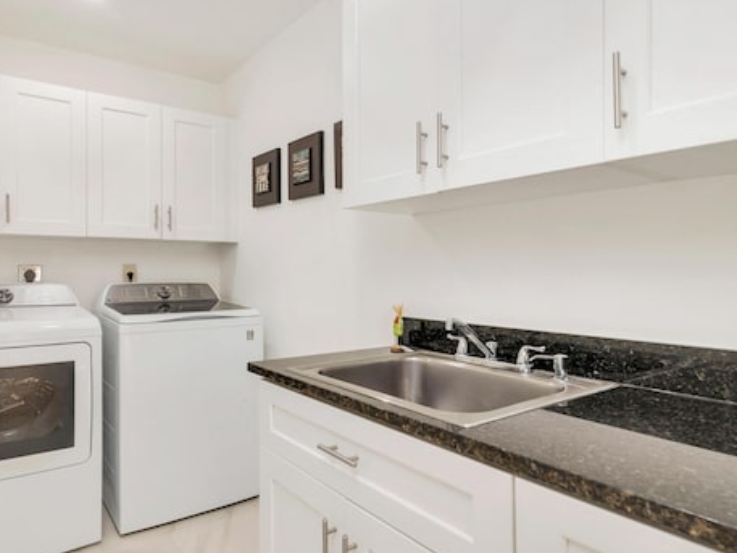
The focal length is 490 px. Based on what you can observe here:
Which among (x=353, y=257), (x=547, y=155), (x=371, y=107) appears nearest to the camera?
(x=547, y=155)

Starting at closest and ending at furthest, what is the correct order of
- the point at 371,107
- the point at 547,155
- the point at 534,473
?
the point at 534,473, the point at 547,155, the point at 371,107

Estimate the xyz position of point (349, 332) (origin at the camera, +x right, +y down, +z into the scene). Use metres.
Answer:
(-0.09, 0.25, 2.20)

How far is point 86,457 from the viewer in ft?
6.81

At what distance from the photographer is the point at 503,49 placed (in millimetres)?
1200

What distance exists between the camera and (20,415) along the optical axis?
1921mm

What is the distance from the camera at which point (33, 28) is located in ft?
7.88

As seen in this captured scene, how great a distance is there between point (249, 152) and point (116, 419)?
1.63 m

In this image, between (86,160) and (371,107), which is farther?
(86,160)

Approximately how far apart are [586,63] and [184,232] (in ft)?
7.69

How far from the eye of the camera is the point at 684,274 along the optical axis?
123 centimetres

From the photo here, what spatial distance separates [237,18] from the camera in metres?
2.43

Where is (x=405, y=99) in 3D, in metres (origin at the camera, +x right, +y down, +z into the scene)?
(0.10, -0.53, 1.45)

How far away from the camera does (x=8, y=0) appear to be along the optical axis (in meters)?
2.14

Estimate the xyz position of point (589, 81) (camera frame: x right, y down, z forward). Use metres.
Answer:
(0.45, -0.40, 1.04)

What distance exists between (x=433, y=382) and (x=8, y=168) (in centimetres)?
223

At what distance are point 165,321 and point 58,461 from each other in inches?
28.3

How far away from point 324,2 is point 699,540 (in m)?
2.39

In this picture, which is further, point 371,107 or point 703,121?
point 371,107

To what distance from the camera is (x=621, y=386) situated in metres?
1.31

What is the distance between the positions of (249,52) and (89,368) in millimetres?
1960

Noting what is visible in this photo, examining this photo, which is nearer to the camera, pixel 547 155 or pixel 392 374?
pixel 547 155

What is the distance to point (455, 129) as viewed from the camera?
4.35ft
